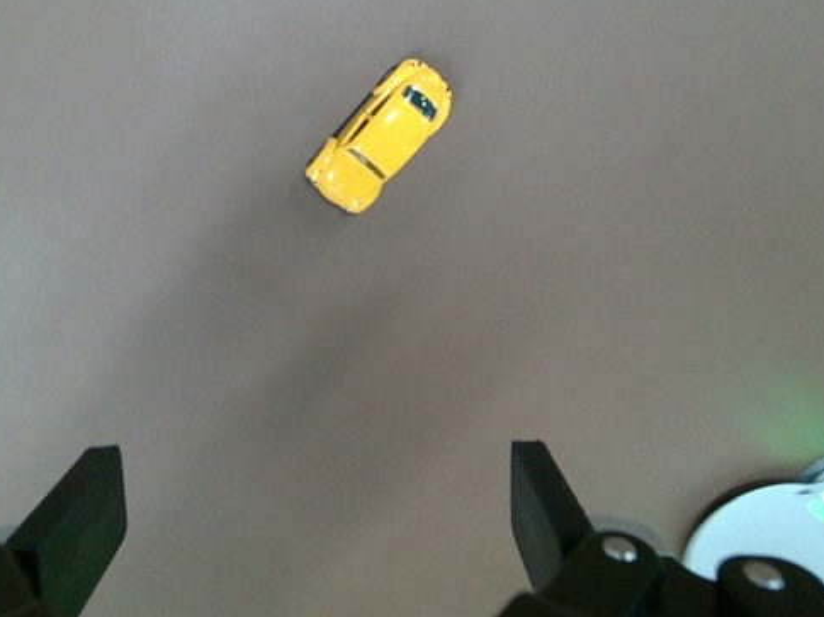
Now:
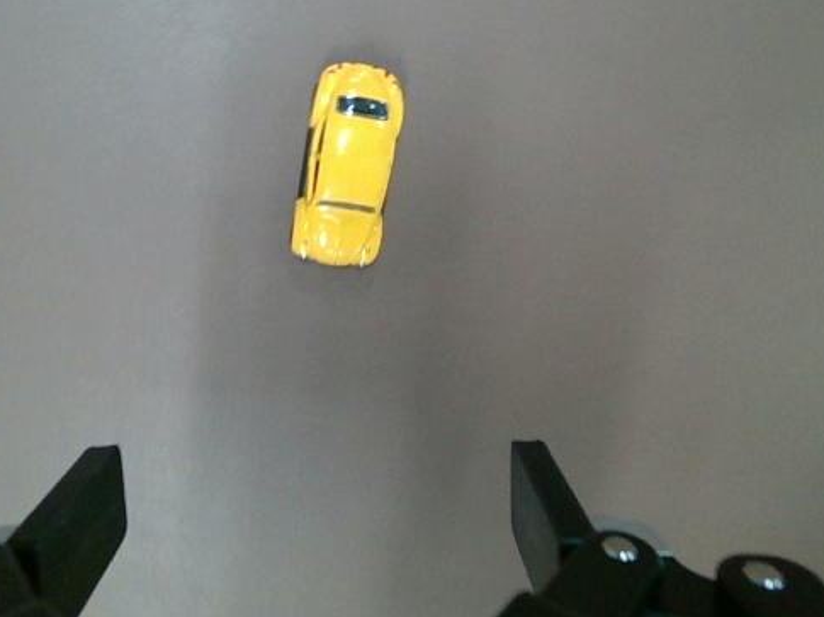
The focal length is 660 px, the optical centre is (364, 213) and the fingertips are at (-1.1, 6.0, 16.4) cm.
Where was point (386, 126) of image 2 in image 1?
[427, 125]
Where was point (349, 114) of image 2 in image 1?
[406, 100]
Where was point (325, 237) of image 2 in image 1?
[334, 175]
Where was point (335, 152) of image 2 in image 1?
[383, 121]
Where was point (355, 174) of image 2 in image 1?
[386, 144]
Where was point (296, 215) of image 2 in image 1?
[325, 147]
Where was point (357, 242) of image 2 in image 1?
[355, 193]
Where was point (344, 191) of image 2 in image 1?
[372, 151]
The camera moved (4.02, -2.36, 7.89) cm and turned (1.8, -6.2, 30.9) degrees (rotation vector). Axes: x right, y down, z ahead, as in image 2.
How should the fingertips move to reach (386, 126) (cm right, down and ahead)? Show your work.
Match in image 1: (427, 125)
Lens distortion: small
Corrected for the turn = (427, 125) rotated by (-1.8, 6.2, -30.9) degrees = (447, 105)
Shift in x = 447 - 386 = 61 px
Pixels from centre = 447 - 364 = 83 px
Depth = (focal length * move right - pixels from centre * move ahead) / shift = (660 * 4.02 - 83 * 7.89) / 61 = (2653.2 - 654.87) / 61 = 1998.33 / 61 = 32.8 cm
Right of the camera = (x - centre x) * depth / focal length = (386 - 364) * 32.8 / 660 = 1.1 cm
Down from the camera = (y - centre y) * depth / focal length = (126 - 213) * 32.8 / 660 = -4.3 cm
Offset = (right, down, depth) - fingertips = (1.1, -4.3, 32.8) - (-1.1, 6.0, 16.4) = (2.2, -10.3, 16.4) cm
Would closing now pinch that exact spot? no
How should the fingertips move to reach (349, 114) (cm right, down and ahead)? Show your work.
Match in image 1: (406, 100)
Lens distortion: small
Corrected for the turn = (406, 100) rotated by (-1.8, 6.2, -30.9) degrees = (416, 95)
Shift in x = 416 - 349 = 67 px
Pixels from centre = 416 - 364 = 52 px
Depth = (focal length * move right - pixels from centre * move ahead) / shift = (660 * 4.02 - 52 * 7.89) / 67 = (2653.2 - 410.28) / 67 = 2242.92 / 67 = 33.5 cm
Right of the camera = (x - centre x) * depth / focal length = (349 - 364) * 33.5 / 660 = -0.8 cm
Down from the camera = (y - centre y) * depth / focal length = (114 - 213) * 33.5 / 660 = -5.0 cm
Offset = (right, down, depth) - fingertips = (-0.8, -5.0, 33.5) - (-1.1, 6.0, 16.4) = (0.3, -11.0, 17.1) cm
Would closing now pinch that exact spot? no
